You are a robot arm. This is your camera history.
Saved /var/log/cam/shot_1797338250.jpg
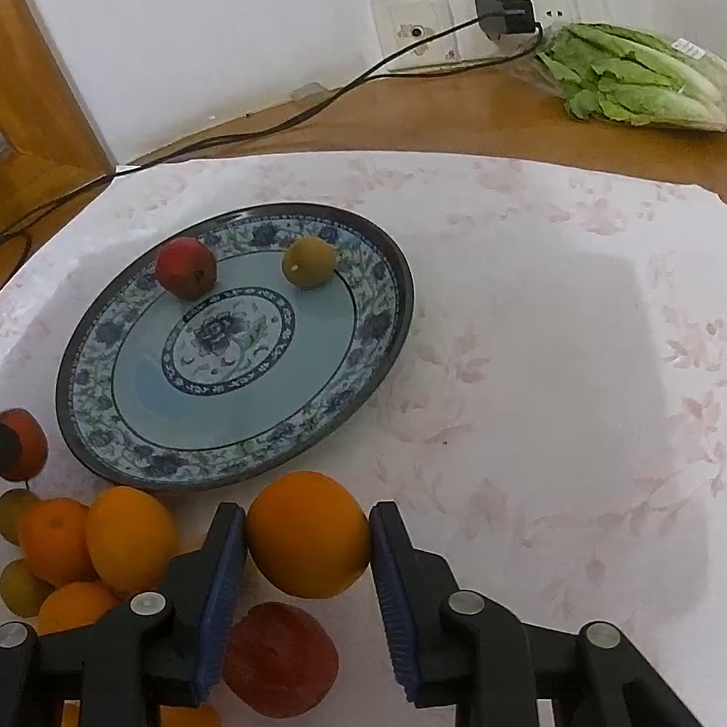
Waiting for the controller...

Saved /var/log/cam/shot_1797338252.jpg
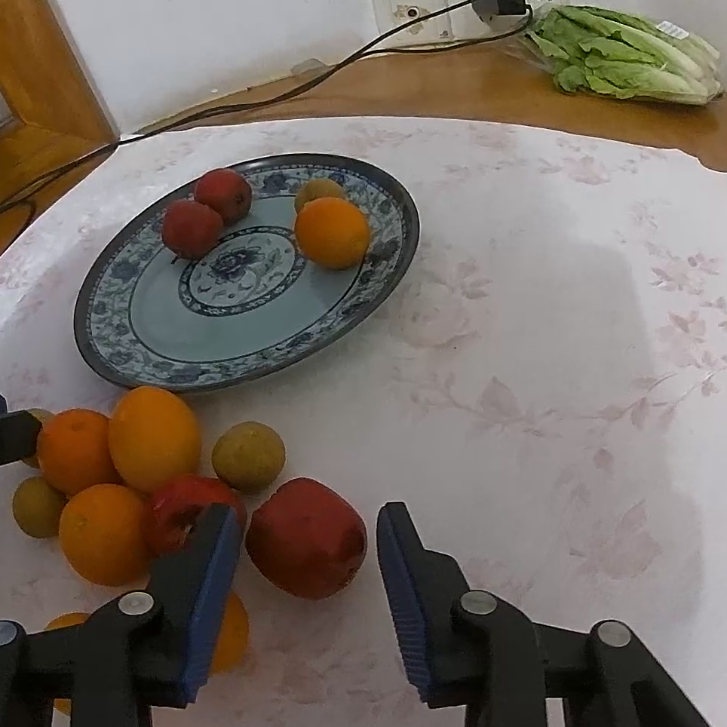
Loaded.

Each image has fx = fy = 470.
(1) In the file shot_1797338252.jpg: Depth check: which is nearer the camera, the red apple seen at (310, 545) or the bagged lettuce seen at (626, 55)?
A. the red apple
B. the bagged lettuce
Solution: A
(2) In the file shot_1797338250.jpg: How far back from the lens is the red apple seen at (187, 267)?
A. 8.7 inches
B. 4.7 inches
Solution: A
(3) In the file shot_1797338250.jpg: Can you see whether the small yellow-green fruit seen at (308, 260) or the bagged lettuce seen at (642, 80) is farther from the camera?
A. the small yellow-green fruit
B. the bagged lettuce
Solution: B
